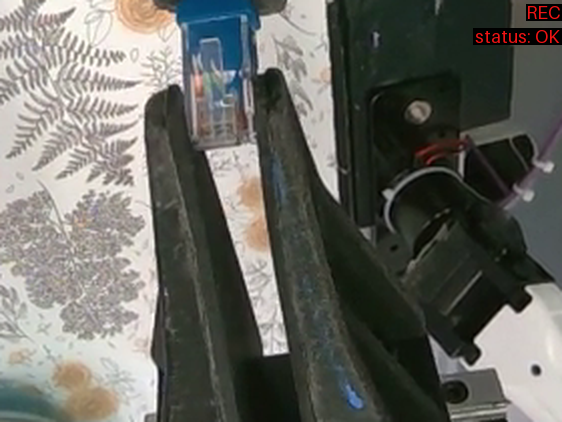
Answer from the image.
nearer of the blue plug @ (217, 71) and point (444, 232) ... blue plug @ (217, 71)
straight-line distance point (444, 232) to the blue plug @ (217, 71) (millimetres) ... 414
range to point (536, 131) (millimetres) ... 634
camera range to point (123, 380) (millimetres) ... 669
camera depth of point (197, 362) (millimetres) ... 125
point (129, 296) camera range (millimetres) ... 614
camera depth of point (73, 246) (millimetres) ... 568
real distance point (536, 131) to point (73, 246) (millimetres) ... 366
